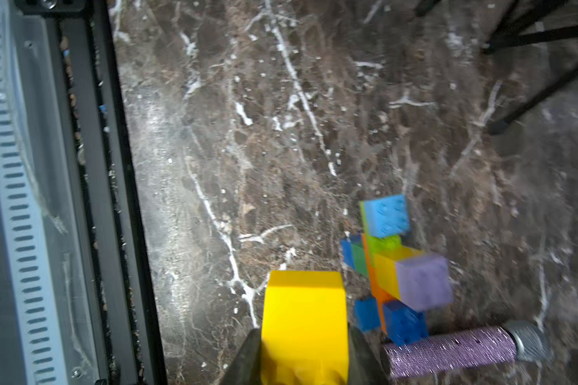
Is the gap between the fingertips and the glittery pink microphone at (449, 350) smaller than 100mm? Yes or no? no
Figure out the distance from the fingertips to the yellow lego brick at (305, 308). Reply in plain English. Straight-line range from the fingertips to the yellow lego brick at (305, 308): 1.6cm.
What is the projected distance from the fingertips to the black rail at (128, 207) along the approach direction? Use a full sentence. In the gripper's forward direction, the gap from the tips to the black rail at (128, 207) measures 18.7cm.
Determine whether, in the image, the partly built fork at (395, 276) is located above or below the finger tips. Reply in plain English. The partly built fork at (395, 276) appears above the finger tips in the image.
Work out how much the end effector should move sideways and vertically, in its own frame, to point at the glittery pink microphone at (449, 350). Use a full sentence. Aligning the claw with the glittery pink microphone at (449, 350) in the end effector's frame takes 20.0cm to the right and 21.5cm down.
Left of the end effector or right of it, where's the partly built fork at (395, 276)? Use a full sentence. From the hand's current position, the partly built fork at (395, 276) is to the right.
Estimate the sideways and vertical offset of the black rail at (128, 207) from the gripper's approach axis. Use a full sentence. The alignment correction needed for the black rail at (128, 207) in the gripper's own frame is 20.9cm to the left and 4.0cm down.
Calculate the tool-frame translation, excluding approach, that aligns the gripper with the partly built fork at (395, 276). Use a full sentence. The alignment correction needed for the partly built fork at (395, 276) in the gripper's own frame is 7.7cm to the right and 4.7cm down.
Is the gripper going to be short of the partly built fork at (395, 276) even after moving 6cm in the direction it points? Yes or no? yes
